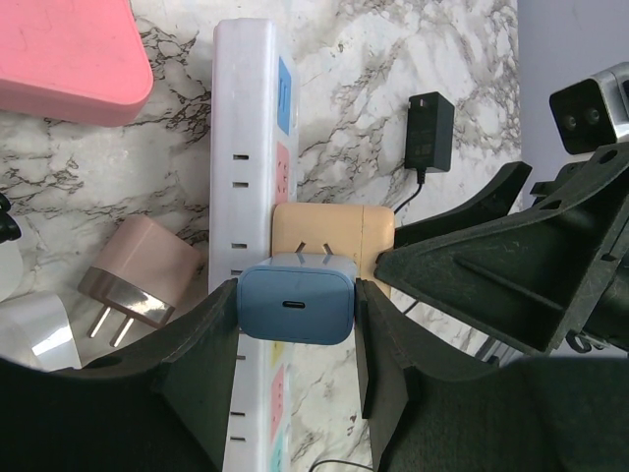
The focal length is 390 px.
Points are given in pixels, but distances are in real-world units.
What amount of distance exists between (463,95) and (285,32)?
29.8 centimetres

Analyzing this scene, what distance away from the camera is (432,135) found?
373 millimetres

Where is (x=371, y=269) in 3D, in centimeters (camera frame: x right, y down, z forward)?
(2.5, 1.3, 17.9)

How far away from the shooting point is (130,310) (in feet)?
0.594

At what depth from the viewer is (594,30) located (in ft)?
1.871

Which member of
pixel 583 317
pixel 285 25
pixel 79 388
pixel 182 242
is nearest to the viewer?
pixel 79 388

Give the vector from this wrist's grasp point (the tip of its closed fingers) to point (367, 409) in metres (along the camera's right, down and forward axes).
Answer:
(0.021, 0.031, -0.035)

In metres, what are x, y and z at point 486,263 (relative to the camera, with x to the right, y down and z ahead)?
(0.076, 0.010, 0.173)

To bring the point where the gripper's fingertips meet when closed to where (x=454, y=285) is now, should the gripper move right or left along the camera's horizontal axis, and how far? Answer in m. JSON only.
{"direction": "right", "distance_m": 0.069}

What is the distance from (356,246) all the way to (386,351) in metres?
0.098

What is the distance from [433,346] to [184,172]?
7.25 inches

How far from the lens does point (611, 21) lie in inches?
21.87

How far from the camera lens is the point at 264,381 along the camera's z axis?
0.618 feet

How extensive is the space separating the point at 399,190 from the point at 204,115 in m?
0.221

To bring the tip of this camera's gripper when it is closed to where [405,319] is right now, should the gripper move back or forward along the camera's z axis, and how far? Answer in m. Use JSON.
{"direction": "back", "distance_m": 0.046}

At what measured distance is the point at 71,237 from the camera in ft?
0.604

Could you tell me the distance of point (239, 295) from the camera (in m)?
0.137

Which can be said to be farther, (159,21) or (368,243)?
(159,21)

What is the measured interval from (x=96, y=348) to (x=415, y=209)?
32.2cm

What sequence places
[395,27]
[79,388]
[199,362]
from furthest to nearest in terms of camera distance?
[395,27]
[199,362]
[79,388]

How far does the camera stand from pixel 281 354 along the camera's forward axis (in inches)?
8.52

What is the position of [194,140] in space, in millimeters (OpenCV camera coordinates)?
(-73, -59, 226)

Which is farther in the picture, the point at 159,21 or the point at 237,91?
the point at 159,21

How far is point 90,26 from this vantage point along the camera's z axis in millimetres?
144

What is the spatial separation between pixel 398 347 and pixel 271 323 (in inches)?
2.68

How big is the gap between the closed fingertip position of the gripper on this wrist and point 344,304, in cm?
2.0

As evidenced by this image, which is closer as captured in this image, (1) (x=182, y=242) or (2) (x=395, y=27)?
(1) (x=182, y=242)
